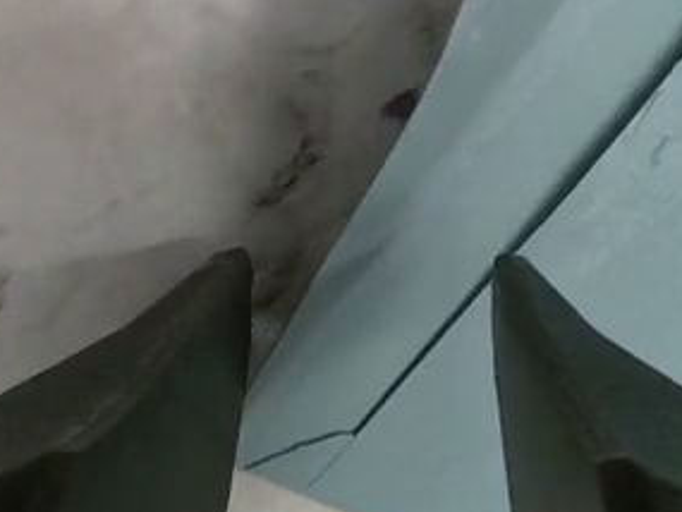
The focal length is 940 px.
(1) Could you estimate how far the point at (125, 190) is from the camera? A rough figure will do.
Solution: Looks like 0.15 metres.
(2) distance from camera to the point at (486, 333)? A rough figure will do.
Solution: The depth is 0.19 metres.
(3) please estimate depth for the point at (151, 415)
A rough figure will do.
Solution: Looks like 0.10 metres.
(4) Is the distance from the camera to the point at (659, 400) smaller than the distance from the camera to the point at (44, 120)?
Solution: Yes
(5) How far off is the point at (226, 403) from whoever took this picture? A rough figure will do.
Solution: 0.13 metres, roughly.
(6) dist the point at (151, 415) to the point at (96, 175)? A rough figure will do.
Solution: roughly 0.06 metres
